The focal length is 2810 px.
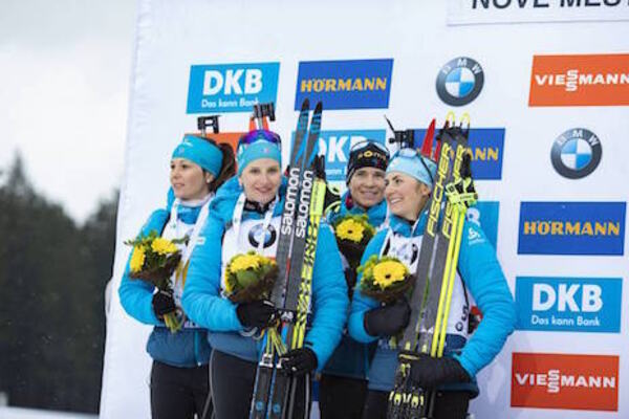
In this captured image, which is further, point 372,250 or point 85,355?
point 85,355

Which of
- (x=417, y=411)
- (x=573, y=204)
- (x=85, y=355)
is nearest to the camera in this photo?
(x=417, y=411)

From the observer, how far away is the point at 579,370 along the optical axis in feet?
43.2

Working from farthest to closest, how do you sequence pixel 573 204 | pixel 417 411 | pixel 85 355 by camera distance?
pixel 85 355
pixel 573 204
pixel 417 411

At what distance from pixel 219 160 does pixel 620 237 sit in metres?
1.93

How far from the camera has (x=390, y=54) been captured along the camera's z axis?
14359 mm

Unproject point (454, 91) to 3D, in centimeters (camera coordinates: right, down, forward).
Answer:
(70, -59, 1400)

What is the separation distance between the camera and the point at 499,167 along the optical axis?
13.7 meters

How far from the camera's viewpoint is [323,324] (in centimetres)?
1170

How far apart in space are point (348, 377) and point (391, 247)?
83 centimetres

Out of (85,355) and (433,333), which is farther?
(85,355)

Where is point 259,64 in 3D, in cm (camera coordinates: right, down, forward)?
(-29, -77, 1487)

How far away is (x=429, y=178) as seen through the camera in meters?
12.1

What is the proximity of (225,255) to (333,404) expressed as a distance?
107 centimetres

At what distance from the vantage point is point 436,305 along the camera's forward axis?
1157 cm

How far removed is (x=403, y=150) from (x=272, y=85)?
2626 mm

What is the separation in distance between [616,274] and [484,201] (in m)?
0.86

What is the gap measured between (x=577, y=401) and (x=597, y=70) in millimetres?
1634

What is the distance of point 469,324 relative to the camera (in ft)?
39.8

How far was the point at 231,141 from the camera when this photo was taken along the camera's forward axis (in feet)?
48.8

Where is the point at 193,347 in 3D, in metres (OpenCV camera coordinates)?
(-0.55, 0.63, 12.74)

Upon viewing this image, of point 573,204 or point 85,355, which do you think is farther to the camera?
point 85,355

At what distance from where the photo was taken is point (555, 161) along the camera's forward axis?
533 inches
